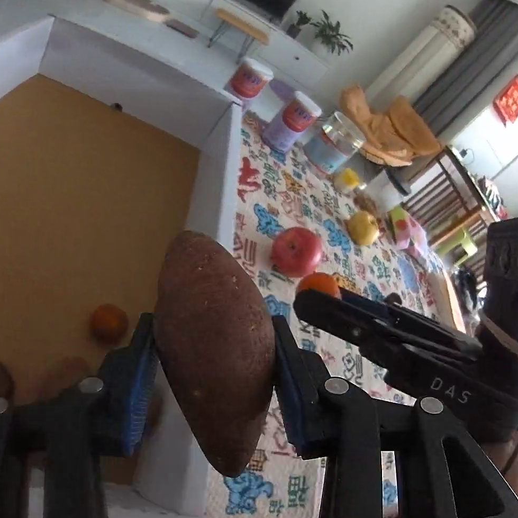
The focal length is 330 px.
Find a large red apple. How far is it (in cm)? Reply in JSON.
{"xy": [296, 250], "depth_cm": 39.3}
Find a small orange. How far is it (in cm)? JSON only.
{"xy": [108, 322], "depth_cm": 24.6}
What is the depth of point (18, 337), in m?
0.22
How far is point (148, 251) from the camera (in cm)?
33.4
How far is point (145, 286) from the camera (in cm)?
31.0
